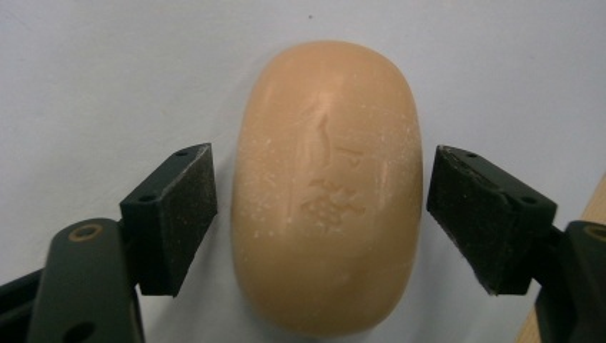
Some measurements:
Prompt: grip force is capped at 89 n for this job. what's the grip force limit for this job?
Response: 89 n

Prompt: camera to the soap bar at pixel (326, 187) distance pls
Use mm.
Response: 84 mm, roughly.

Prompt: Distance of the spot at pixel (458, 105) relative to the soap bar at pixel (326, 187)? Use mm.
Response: It comes to 76 mm.

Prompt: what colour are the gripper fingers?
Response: black or dark grey

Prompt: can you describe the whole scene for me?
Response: a rounded, orange-tan bar of soap with worn markings stamped on it sits on a plain pale surface. dark gripper fingers are on either side of it, and a bit of light wood-coloured edge shows at the lower right.

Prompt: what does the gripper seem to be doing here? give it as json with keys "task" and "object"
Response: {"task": "lining up to grasp or release", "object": "bar of soap"}

